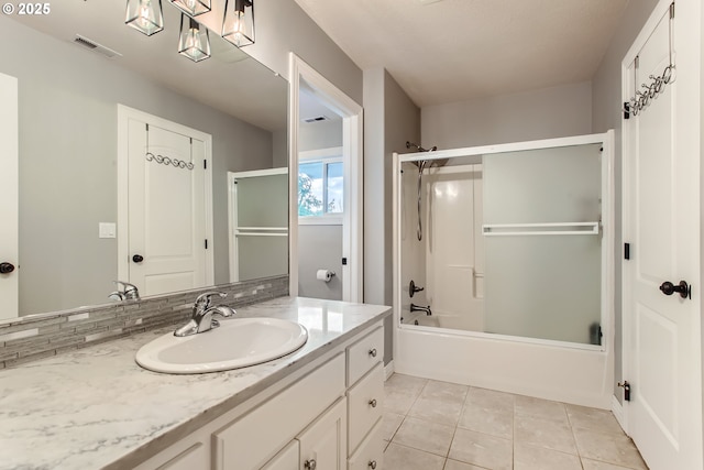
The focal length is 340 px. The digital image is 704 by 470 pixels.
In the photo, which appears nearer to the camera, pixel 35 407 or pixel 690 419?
pixel 35 407

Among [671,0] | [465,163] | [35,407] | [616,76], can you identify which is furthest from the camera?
[465,163]

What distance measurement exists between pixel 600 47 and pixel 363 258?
222 cm

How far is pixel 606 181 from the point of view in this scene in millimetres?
2199

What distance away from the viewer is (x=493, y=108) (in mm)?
3246

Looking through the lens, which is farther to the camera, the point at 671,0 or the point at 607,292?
the point at 607,292

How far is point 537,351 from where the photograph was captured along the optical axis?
7.73 feet

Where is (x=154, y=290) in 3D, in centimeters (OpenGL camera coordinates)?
(-69, -19, -118)

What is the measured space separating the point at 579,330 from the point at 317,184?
2.47 meters

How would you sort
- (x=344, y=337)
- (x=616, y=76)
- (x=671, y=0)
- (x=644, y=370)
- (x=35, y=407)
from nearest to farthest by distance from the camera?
(x=35, y=407)
(x=344, y=337)
(x=671, y=0)
(x=644, y=370)
(x=616, y=76)

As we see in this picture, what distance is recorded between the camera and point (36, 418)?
59 centimetres

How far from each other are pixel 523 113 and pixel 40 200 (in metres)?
3.46

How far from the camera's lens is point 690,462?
3.99ft

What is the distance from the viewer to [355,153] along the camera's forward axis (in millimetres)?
2568

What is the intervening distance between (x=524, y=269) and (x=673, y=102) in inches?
55.1

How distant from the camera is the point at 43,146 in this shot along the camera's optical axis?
0.91m

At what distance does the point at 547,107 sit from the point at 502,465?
9.39 feet

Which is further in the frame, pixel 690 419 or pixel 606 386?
pixel 606 386

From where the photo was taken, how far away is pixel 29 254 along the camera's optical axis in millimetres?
896

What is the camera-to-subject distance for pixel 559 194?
7.93 feet

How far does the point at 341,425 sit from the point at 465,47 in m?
2.46

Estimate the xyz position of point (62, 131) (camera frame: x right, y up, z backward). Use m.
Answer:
(-0.81, 0.29, -0.95)

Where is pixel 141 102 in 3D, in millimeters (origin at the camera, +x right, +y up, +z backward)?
(-714, 448, -1151)
